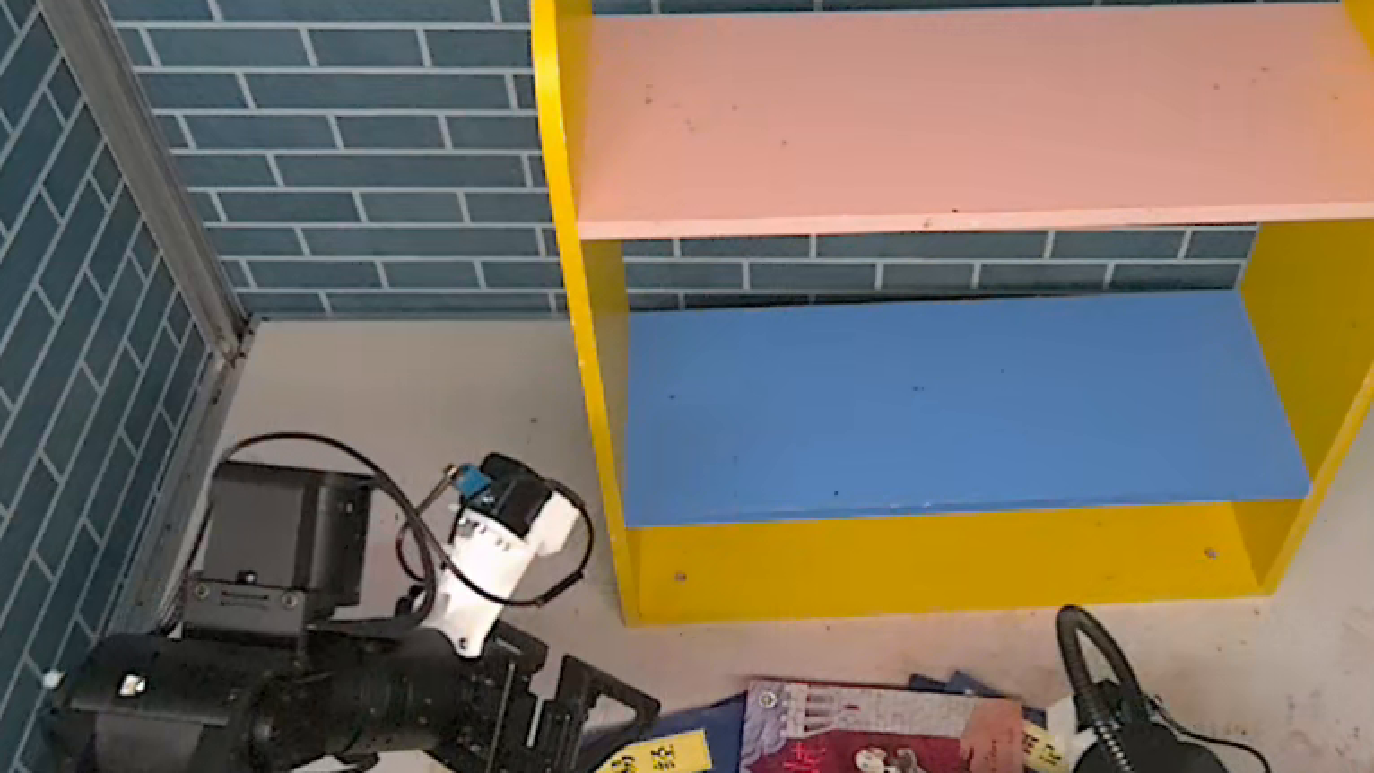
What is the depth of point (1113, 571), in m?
1.053
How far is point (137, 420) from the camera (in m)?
1.135
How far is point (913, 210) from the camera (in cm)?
72.9
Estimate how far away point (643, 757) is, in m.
0.939
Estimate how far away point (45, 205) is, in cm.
100.5
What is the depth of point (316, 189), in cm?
117.3
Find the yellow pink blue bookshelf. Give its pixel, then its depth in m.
(784, 454), 0.939 m
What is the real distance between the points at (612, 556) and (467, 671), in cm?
34.2
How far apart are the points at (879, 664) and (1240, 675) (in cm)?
27.6
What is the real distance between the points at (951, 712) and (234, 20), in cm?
77.4
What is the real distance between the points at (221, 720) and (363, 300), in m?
0.861
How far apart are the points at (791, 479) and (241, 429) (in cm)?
56.4
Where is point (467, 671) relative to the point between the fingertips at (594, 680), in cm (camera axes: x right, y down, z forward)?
-4.6, -2.1, -9.1
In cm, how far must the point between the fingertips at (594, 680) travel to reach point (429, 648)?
12.0
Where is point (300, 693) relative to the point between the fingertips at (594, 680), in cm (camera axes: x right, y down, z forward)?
-8.3, -3.1, -19.9
